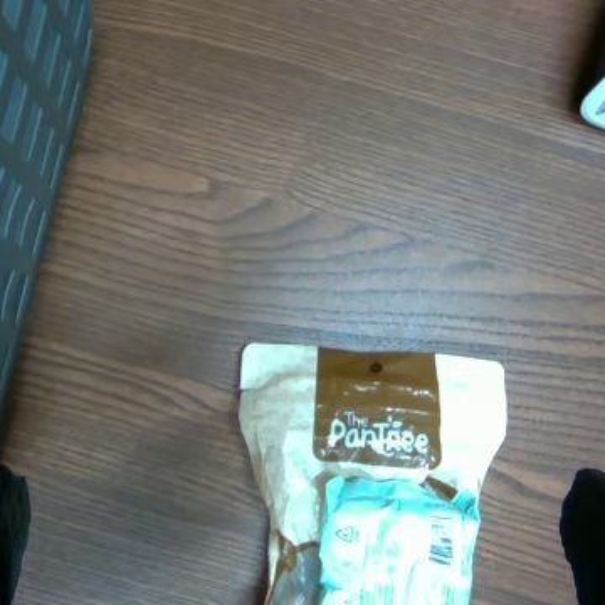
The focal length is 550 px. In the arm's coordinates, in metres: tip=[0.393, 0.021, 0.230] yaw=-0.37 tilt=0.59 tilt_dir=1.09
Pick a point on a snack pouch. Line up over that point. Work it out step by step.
Snack pouch: pixel (373, 427)
Going straight down, the gripper lands at: (253, 412)
Offset right in the picture: about 0.065 m
Offset up in the picture: about -0.006 m
Picture right, in the arm's axes = (cos(yaw), sin(yaw)) = (cos(-0.37), sin(-0.37)) = (0.932, -0.362)
Picture up, in the arm's axes = (-sin(yaw), cos(yaw)) = (0.362, 0.932)
Move = offset right * picture right + offset up * picture up = 0.065 * (0.932, -0.362) + (-0.006) * (0.362, 0.932) = (0.058, -0.029) m
New position = tip + move = (0.393, 0.021) + (0.058, -0.029) = (0.451, -0.008) m
Distance to move = sqrt(0.058^2 + (-0.029)^2) = 0.065 m
Lined up before moving (within 0.02 m)? 0.065 >= 0.02, so no
